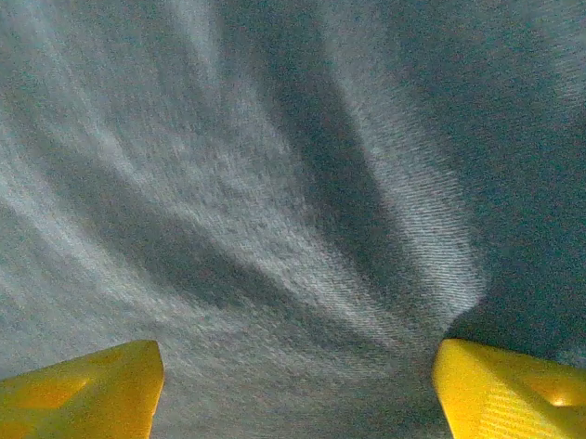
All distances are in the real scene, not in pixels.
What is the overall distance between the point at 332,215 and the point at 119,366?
58mm

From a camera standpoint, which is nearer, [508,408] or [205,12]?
[508,408]

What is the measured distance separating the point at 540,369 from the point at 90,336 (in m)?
0.127

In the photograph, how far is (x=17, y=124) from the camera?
10.9cm

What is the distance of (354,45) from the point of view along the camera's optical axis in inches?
3.14

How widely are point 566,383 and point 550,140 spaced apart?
4.8 cm

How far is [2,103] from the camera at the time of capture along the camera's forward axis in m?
0.108

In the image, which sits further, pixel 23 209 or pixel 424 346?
pixel 23 209

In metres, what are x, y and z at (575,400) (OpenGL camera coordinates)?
(0.053, -0.034, -0.067)

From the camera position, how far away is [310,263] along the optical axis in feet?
0.308

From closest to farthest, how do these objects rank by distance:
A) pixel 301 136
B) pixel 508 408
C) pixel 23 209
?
pixel 508 408 < pixel 301 136 < pixel 23 209

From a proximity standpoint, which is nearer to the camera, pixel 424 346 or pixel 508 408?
pixel 508 408

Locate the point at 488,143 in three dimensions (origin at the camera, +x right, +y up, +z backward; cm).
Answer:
(4.2, 1.6, -7.7)

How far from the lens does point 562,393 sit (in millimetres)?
70

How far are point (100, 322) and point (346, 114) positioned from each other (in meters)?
0.100

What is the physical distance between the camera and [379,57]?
0.079m

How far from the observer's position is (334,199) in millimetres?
87

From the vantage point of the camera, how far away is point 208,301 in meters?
0.105

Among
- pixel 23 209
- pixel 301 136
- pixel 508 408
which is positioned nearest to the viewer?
pixel 508 408

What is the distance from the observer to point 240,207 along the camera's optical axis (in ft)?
0.313

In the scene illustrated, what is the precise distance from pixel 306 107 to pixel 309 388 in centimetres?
7.6

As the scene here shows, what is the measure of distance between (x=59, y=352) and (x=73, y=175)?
64mm

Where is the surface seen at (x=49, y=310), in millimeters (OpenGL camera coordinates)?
(-82, -31, -122)
